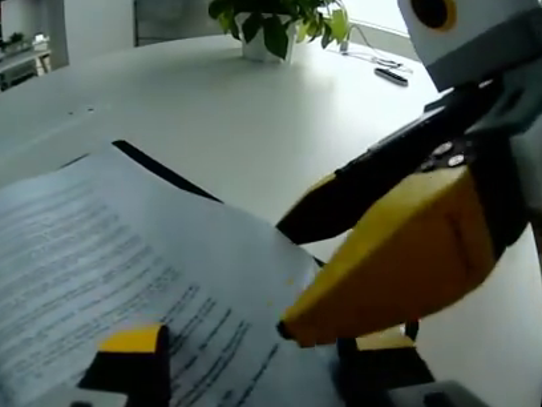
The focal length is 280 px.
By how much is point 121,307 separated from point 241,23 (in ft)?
2.021

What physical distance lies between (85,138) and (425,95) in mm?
742

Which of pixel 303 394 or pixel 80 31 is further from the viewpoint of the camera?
pixel 80 31

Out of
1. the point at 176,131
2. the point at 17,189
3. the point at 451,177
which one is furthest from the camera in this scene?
the point at 176,131

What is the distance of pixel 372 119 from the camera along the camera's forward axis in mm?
387

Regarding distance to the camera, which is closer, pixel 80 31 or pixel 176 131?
pixel 176 131

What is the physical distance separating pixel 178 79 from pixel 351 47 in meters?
1.114

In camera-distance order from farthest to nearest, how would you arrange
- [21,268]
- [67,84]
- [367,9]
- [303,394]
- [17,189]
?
[367,9]
[67,84]
[17,189]
[21,268]
[303,394]

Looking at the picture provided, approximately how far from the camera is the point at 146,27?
2.639 m

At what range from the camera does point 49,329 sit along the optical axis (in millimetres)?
101

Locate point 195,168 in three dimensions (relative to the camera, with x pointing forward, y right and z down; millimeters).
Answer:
(242, -67, -31)

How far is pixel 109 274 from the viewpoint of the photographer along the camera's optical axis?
13.7 centimetres

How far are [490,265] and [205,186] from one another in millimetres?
206

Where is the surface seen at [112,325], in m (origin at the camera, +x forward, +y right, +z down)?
(0.113, -0.078, 0.061)

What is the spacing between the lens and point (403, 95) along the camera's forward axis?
0.552m

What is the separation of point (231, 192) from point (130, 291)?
0.114m

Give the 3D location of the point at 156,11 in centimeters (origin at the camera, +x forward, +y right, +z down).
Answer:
(242.5, -126.8, -217.9)

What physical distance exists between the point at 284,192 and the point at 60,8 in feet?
9.105

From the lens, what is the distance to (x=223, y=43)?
91.0 centimetres

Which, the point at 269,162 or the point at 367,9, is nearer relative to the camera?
the point at 269,162

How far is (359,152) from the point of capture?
0.296 meters

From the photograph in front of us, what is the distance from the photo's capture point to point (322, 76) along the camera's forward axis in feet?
1.867

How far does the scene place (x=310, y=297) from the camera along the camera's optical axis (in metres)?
0.062
